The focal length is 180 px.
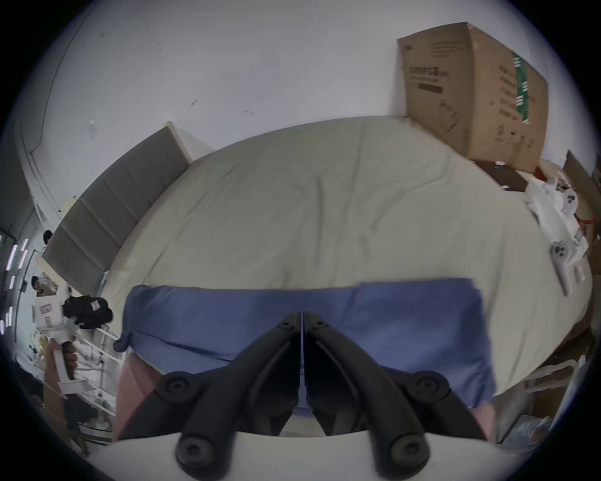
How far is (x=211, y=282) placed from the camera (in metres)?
0.299

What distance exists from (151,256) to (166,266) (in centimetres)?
12.5

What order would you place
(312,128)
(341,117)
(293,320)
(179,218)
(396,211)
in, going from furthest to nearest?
(341,117) → (312,128) → (179,218) → (396,211) → (293,320)

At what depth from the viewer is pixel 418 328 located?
6.58 inches

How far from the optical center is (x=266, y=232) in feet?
1.143

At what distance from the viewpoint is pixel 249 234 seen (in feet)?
1.171

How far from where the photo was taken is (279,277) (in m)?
0.274

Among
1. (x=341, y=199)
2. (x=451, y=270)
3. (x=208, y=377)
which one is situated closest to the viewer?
(x=208, y=377)

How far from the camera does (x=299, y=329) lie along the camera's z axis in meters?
0.088

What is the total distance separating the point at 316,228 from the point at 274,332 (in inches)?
9.96

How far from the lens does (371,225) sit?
295 millimetres

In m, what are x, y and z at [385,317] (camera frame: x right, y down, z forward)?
(0.105, 0.094, 0.191)

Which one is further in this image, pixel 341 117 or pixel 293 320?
pixel 341 117

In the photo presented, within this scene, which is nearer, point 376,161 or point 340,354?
point 340,354

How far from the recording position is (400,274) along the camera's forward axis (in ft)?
0.742

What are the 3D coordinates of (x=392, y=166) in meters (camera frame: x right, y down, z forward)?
(0.242, -0.195, 0.401)

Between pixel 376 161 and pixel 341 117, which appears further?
pixel 341 117

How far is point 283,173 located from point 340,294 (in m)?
0.395

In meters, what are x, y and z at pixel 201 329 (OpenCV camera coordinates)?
(-0.162, 0.145, 0.237)

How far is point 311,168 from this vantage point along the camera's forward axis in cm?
47.8

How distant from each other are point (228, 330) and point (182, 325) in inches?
4.24

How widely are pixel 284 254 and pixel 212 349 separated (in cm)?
19.5

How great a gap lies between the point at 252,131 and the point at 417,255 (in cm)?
111.4
